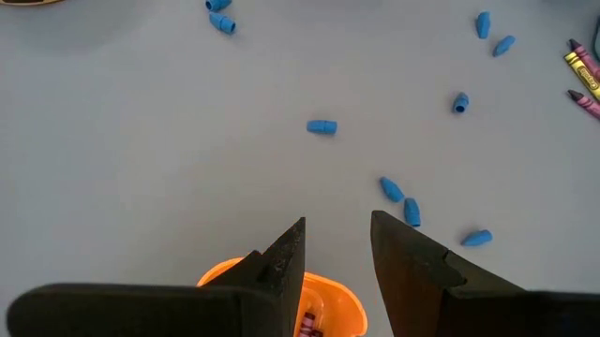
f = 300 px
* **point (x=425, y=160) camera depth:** 27.5 cm.
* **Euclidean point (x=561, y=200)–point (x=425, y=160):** 14.2 cm.
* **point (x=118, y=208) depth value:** 23.0 cm.
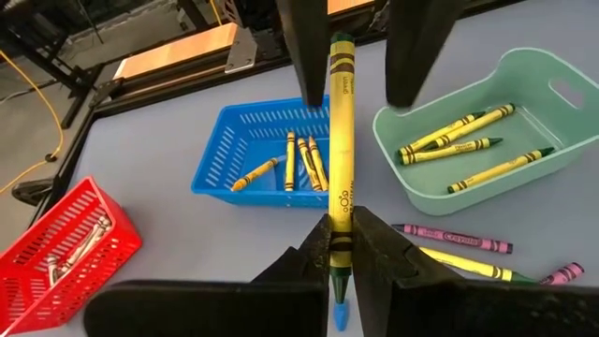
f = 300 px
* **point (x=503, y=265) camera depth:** 22.9 cm.
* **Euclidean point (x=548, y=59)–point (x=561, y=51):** 9.3 cm.
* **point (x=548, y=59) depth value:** 24.1 cm.
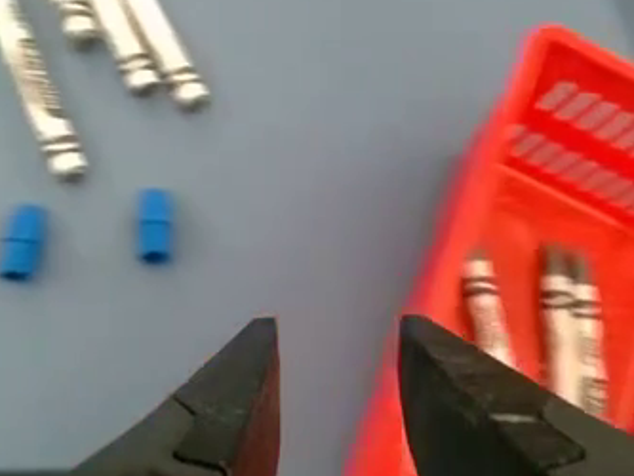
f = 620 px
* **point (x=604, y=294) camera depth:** 22.2 cm.
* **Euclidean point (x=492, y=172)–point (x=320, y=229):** 6.3 cm.
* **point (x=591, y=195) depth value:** 22.3 cm.
